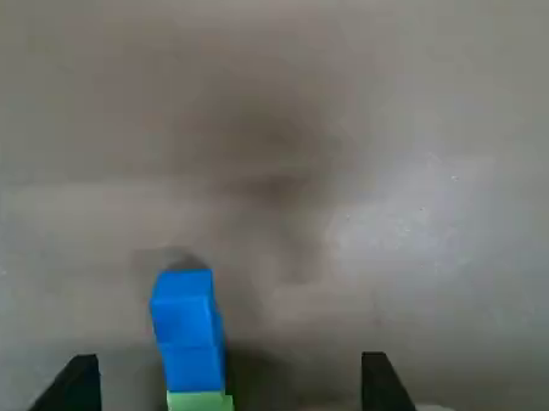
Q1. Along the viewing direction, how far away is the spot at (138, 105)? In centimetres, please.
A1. 14.9 centimetres

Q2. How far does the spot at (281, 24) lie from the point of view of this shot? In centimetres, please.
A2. 14.3 centimetres

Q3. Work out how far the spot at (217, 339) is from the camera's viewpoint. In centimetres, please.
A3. 16.0 centimetres

